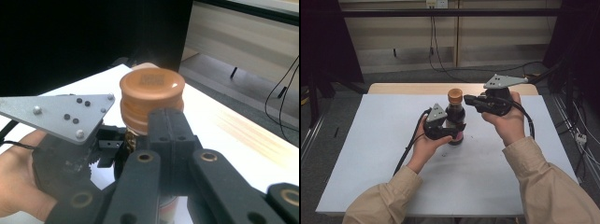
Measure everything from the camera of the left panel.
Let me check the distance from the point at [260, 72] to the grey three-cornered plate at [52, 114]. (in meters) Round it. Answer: 1.51m
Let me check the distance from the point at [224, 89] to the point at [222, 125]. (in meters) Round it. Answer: 1.33m
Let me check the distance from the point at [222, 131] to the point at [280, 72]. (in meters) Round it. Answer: 1.13m
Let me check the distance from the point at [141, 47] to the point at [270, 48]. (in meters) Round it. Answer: 0.80m
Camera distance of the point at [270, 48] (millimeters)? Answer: 1262mm
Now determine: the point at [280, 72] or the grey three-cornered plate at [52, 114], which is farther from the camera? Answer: the point at [280, 72]
